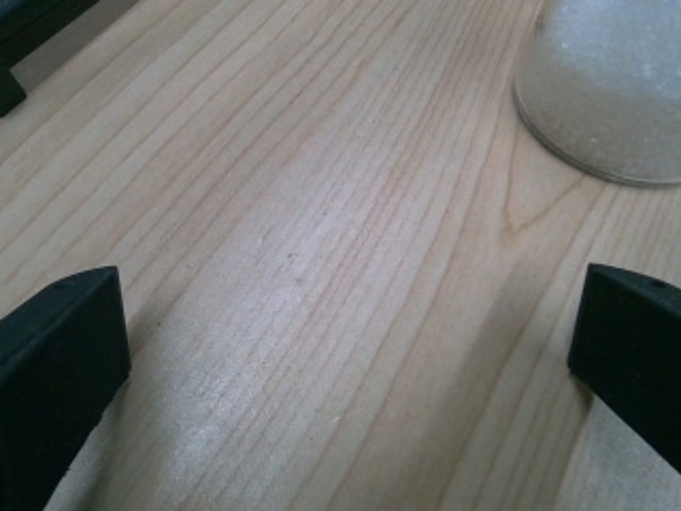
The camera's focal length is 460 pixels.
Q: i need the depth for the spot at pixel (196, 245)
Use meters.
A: 0.079 m.
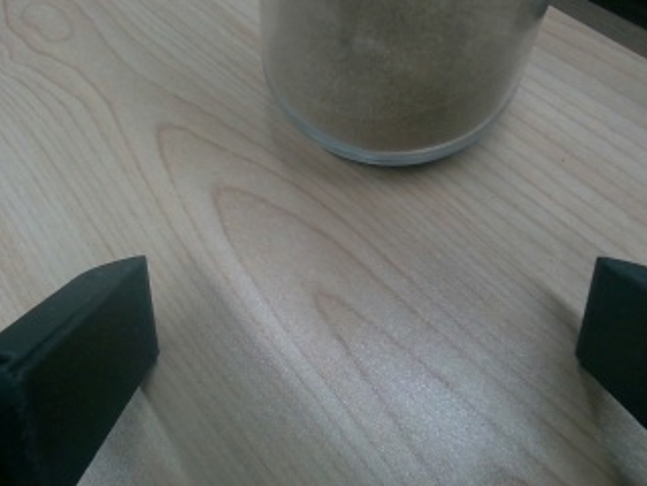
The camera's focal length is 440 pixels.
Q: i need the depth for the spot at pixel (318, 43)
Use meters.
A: 0.088 m.
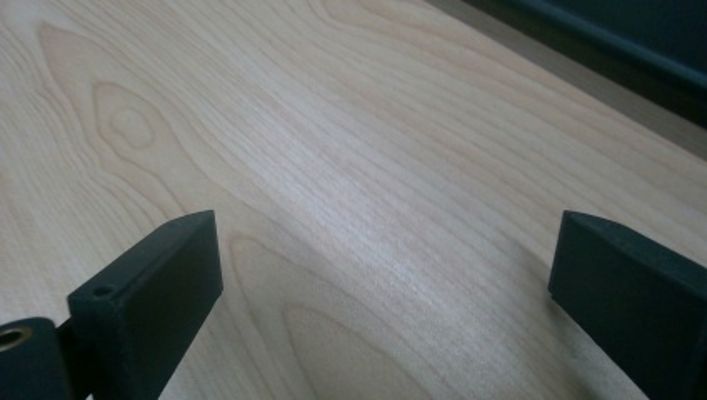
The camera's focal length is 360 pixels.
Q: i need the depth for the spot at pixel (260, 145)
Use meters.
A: 0.130 m.
